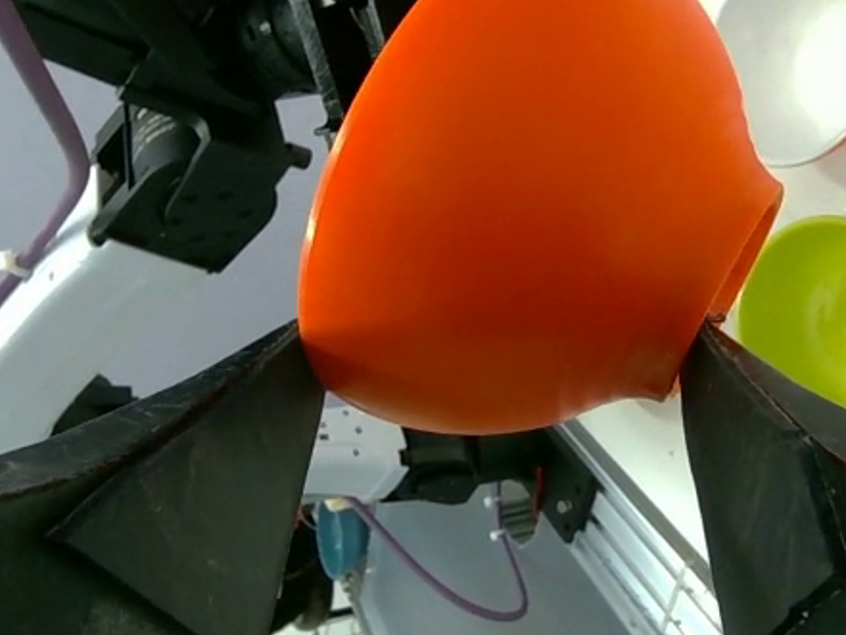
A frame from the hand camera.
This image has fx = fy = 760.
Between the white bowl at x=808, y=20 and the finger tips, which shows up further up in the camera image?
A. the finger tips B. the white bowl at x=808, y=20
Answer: B.
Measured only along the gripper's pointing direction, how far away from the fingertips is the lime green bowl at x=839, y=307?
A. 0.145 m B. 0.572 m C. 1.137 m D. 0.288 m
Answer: A.
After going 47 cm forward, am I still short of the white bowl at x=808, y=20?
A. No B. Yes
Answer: A.
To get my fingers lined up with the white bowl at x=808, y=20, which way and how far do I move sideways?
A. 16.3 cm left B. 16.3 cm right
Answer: B.
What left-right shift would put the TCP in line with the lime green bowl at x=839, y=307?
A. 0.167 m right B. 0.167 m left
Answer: A.
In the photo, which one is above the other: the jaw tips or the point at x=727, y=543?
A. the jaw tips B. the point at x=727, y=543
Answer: A.
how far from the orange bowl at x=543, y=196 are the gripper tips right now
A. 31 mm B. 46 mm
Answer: B.
